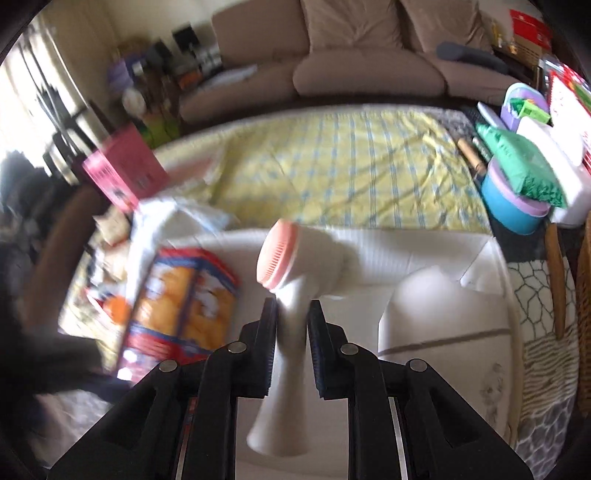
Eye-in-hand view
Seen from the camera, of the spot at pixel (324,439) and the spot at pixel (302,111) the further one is the spot at pixel (302,111).
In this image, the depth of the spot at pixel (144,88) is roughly 112 cm.
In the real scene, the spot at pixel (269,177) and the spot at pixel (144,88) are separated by 168 cm, point to point.
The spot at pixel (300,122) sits 41 cm from the camera.
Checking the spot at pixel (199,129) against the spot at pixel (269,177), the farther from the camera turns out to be the spot at pixel (199,129).
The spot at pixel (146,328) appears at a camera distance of 15 cm.
